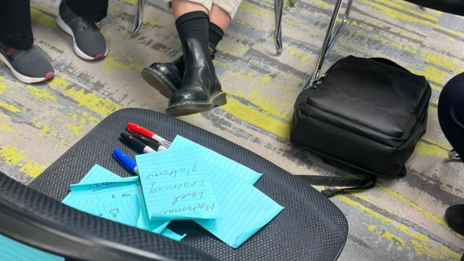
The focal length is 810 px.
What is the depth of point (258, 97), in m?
2.301
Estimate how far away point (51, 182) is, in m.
1.470
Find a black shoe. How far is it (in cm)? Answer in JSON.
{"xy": [196, 83], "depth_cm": 203.0}
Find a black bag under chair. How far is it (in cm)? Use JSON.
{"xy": [363, 117], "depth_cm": 203.5}
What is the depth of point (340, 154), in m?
2.049
